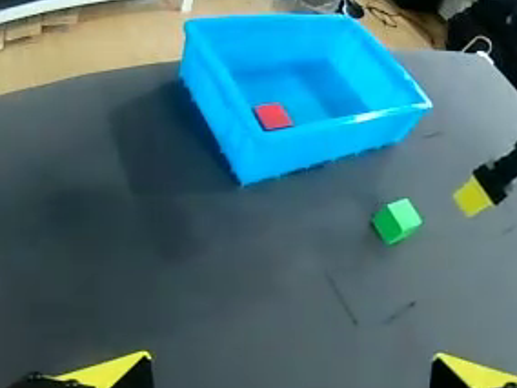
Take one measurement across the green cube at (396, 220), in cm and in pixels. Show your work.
Real size ~ 4.5 cm
Edges: (376, 234), (415, 208)
Apparent size = sqrt((415 - 376)**2 + (234 - 208)**2) = 47 px
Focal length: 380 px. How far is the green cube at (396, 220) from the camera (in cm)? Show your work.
Depth = focal length * real size / apparent size = 380 * 4.5 / 47 = 36.4 cm
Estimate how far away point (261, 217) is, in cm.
32.7
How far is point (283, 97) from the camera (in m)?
0.410
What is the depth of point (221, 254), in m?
0.298
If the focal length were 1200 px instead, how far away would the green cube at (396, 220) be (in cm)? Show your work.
Depth = focal length * real size / apparent size = 1200 * 4.5 / 47 = 114.9 cm
